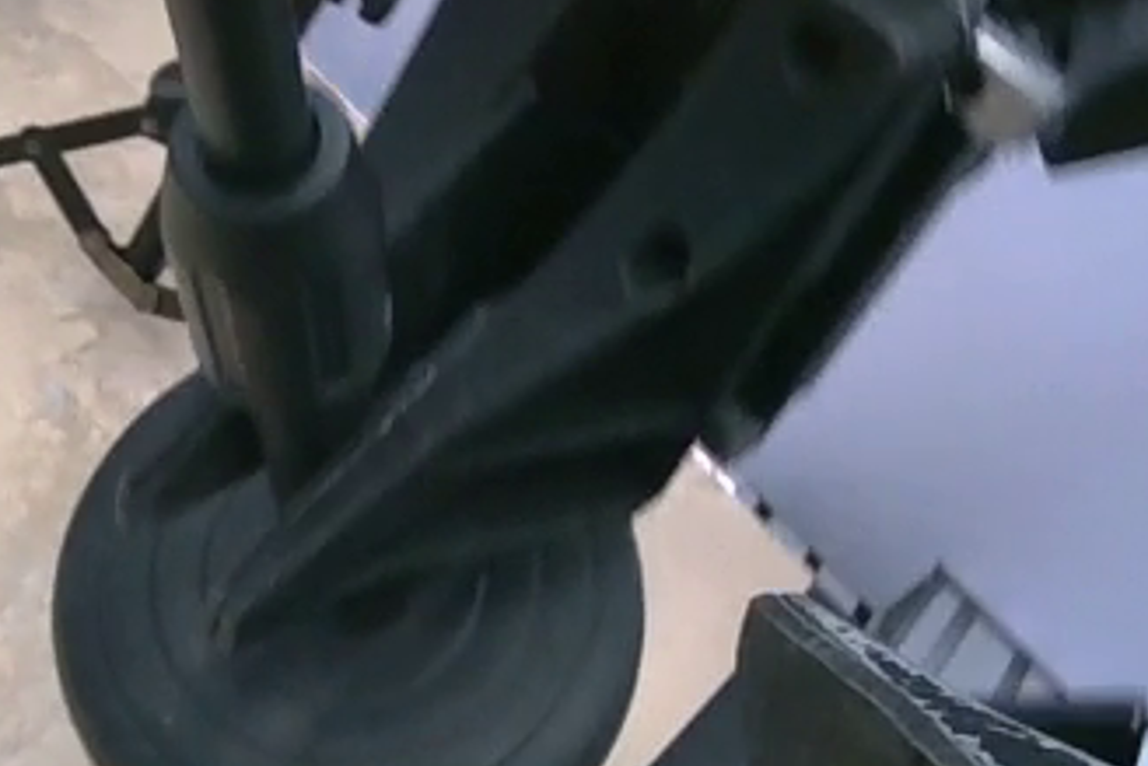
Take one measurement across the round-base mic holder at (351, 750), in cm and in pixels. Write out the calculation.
Actual span ≈ 9.9 cm
Edges: (56, 580), (602, 756)
Span in the image = √((602 − 56)² + (756 − 580)²) = 574 px
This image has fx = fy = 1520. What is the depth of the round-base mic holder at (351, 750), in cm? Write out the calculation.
Depth = focal length × actual span / span in the image = 1520 × 9.9 / 574 = 26.2 cm
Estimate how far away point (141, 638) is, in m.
0.248
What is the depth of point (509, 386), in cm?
20.3
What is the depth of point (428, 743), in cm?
25.2
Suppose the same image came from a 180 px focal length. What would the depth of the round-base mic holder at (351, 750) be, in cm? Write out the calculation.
Depth = focal length × actual span / span in the image = 180 × 9.9 / 574 = 3.1 cm
